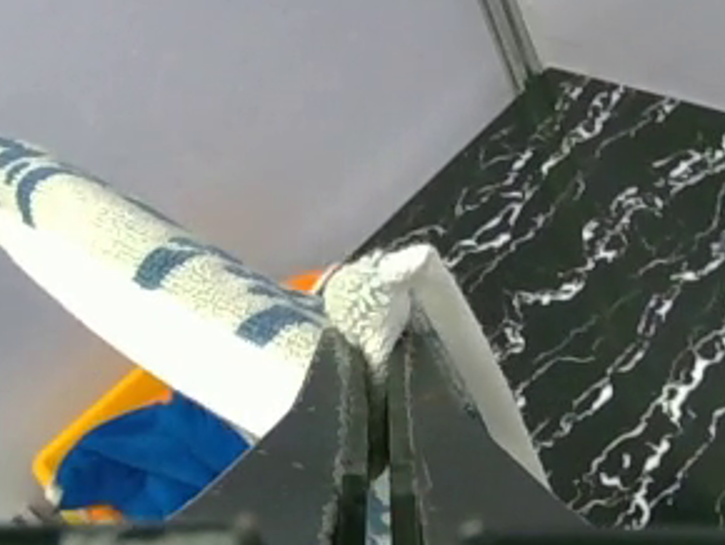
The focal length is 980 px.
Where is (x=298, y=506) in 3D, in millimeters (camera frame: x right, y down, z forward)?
(-5, 19, 82)

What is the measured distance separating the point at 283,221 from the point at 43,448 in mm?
325

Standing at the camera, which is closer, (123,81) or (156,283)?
(156,283)

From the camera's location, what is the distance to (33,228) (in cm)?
26.2

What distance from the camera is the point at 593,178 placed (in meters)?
0.978

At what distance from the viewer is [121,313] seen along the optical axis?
0.216 metres

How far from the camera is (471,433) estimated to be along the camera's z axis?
100 mm

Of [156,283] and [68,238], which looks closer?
[156,283]

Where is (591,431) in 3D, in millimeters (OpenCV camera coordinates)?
(182, 126, 782)

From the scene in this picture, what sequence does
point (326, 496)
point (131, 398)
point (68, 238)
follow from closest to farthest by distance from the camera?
point (326, 496), point (68, 238), point (131, 398)

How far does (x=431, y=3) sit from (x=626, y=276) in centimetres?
38.1

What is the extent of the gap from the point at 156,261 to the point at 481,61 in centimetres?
96.3

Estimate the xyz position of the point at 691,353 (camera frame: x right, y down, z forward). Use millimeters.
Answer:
(267, 66, 791)

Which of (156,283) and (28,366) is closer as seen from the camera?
(156,283)

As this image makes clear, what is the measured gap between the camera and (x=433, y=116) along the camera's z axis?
111.4 centimetres

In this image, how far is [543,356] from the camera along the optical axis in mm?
851

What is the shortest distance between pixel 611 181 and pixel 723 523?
1.268ft

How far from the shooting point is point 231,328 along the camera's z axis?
19.0cm

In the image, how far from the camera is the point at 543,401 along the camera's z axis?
2.689ft

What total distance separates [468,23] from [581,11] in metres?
0.133

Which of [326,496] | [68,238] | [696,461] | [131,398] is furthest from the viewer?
[131,398]

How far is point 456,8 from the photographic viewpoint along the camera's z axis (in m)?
1.075

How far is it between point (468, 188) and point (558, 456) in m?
0.358
